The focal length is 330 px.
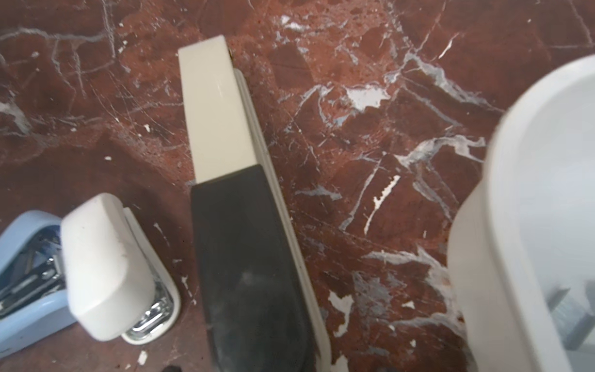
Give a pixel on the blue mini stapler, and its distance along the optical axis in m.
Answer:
(33, 290), 0.127 m

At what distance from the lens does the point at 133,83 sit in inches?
7.47

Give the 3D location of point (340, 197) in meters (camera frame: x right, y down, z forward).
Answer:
(0.020, 0.006, 0.158)

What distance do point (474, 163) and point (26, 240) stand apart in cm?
20.2

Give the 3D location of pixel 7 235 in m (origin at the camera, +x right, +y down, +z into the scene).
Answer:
(-0.124, 0.020, 0.132)

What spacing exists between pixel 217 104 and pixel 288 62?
7.3cm

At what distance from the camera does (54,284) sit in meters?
0.128

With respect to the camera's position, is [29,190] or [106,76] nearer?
[29,190]

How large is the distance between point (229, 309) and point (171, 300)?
0.066 metres

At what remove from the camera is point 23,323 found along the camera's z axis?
11.8 centimetres

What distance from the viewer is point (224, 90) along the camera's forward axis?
135mm

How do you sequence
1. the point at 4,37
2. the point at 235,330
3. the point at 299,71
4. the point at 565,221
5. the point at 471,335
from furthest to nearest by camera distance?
the point at 4,37, the point at 299,71, the point at 565,221, the point at 471,335, the point at 235,330

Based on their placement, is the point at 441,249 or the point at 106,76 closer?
the point at 441,249

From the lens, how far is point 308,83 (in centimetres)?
18.3

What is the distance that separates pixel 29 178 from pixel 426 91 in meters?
0.218

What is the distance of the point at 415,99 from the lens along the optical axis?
17.6 cm

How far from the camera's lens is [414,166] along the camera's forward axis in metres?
0.162

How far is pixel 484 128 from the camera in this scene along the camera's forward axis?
16.8cm

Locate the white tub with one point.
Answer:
(491, 184)
